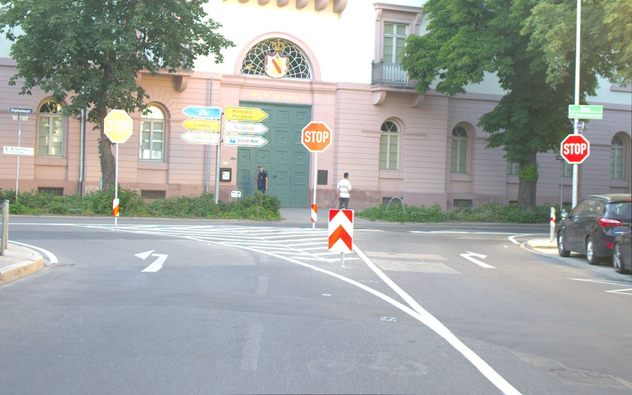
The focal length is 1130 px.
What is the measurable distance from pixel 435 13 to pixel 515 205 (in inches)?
340

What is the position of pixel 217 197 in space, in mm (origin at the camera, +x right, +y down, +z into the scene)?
(-3624, 159, 42387)

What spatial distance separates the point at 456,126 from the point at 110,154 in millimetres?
16243

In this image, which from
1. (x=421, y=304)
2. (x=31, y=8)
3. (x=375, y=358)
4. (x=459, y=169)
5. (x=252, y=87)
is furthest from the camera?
(x=459, y=169)

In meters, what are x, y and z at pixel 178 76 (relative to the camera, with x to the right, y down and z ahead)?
(-5.55, -4.75, 46.09)

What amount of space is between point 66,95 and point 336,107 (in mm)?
11735

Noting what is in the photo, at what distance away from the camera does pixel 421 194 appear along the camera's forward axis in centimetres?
5066

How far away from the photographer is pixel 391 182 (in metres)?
50.5

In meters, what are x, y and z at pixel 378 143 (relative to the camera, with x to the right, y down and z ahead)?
(2.83, -2.19, 49.82)

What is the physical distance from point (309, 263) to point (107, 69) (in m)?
20.6

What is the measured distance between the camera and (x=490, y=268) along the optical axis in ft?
71.8

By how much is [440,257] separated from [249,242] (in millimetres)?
4778

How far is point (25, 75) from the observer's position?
129ft

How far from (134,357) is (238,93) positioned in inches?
1510

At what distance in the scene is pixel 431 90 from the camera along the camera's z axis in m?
46.8

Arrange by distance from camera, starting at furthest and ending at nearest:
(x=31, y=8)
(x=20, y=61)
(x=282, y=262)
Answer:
(x=20, y=61) → (x=31, y=8) → (x=282, y=262)

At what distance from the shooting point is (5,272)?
16.6 m

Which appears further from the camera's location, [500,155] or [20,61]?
[500,155]

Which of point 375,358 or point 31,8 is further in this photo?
point 31,8

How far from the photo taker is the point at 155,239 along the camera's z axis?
26.4 m

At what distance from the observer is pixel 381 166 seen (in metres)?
50.0

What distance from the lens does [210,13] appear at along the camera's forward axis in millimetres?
39844

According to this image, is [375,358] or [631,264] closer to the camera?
[375,358]
